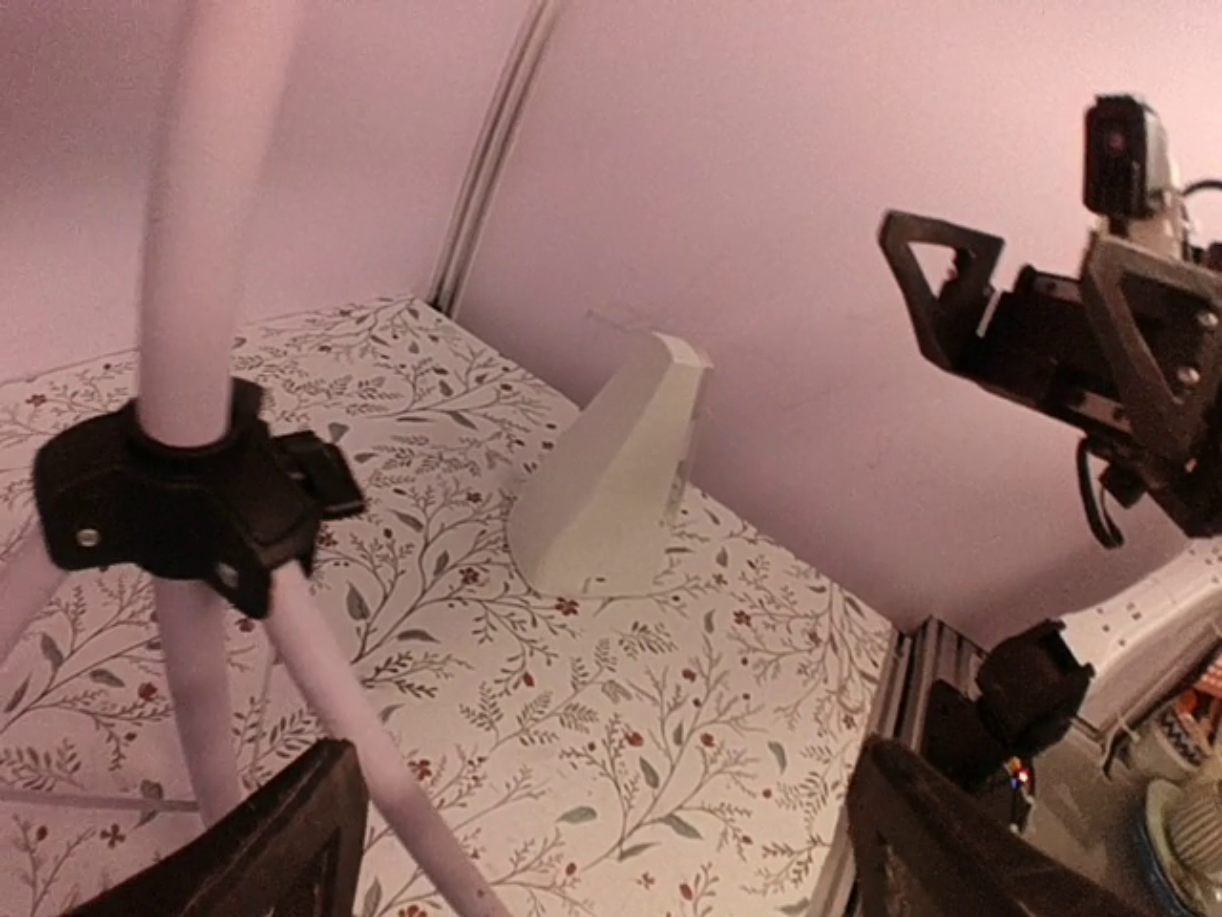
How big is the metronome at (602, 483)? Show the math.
True size ≈ 19.8 cm
Edge pixels: (568, 595), (649, 335)
Apparent size = √((649 - 568)² + (595 - 335)²) = 272 px
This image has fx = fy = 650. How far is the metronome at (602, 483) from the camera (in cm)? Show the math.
Distance = focal length · true size / apparent size = 650 · 19.8 / 272 = 47.3 cm
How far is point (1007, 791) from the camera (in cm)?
45.6
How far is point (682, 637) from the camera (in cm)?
49.4
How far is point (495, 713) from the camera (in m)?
0.374
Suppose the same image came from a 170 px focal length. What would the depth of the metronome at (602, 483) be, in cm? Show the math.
Distance = focal length · true size / apparent size = 170 · 19.8 / 272 = 12.4 cm
